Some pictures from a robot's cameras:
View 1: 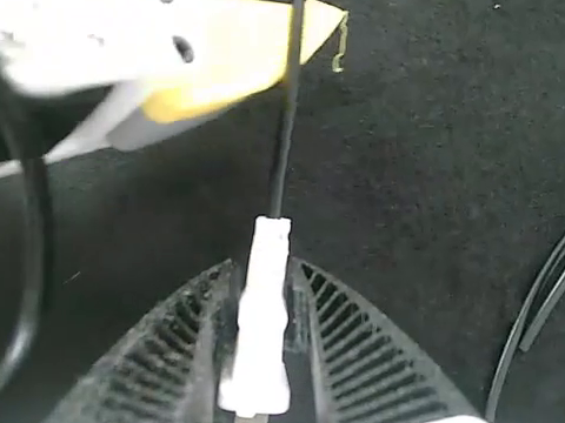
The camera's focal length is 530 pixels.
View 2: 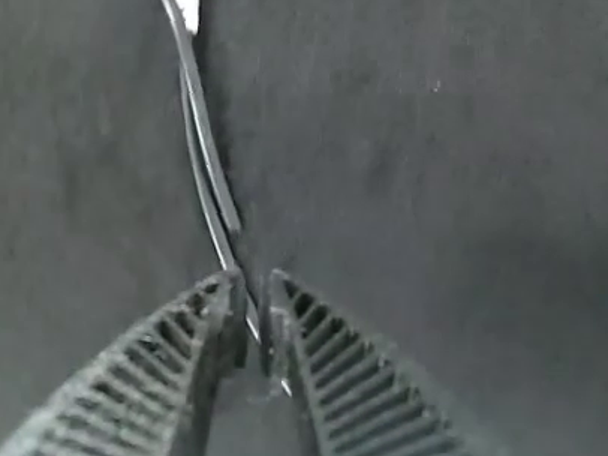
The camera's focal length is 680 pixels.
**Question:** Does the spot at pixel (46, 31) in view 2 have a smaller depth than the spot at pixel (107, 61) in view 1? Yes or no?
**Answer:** no

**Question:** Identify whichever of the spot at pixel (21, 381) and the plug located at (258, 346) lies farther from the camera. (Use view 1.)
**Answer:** the spot at pixel (21, 381)

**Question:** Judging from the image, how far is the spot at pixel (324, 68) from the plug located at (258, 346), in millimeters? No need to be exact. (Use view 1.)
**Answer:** 120 millimetres

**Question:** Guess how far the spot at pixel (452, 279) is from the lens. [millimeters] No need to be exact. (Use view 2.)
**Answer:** 218 millimetres

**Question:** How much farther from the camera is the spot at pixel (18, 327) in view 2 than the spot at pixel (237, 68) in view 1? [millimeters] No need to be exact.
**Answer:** 114 millimetres

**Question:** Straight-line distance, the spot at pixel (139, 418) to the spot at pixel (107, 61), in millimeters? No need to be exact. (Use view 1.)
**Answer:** 56 millimetres

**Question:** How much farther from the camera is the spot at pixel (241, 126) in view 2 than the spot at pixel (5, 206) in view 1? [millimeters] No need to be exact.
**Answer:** 38 millimetres

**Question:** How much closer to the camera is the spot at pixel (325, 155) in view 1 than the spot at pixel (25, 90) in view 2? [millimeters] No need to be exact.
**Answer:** 30 millimetres

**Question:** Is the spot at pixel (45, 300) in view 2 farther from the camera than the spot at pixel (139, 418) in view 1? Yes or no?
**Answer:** yes

